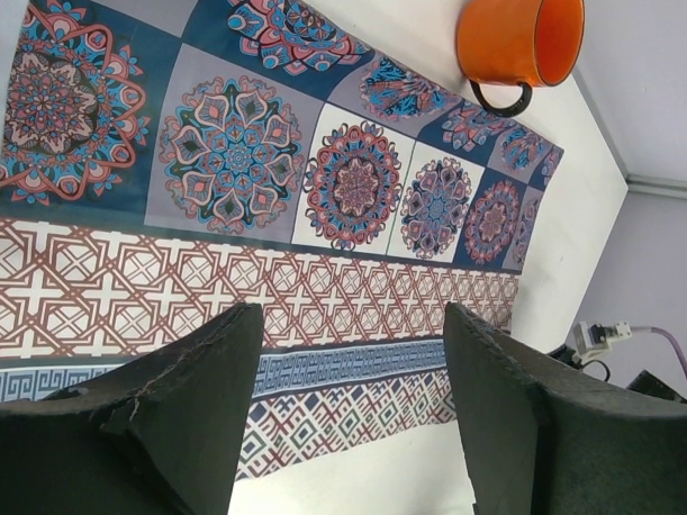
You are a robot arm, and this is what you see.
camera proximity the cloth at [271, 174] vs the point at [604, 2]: The cloth at [271, 174]
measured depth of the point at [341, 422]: 46.3 centimeters
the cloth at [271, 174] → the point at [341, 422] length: 27.4 centimeters
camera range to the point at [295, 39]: 28.8 centimeters
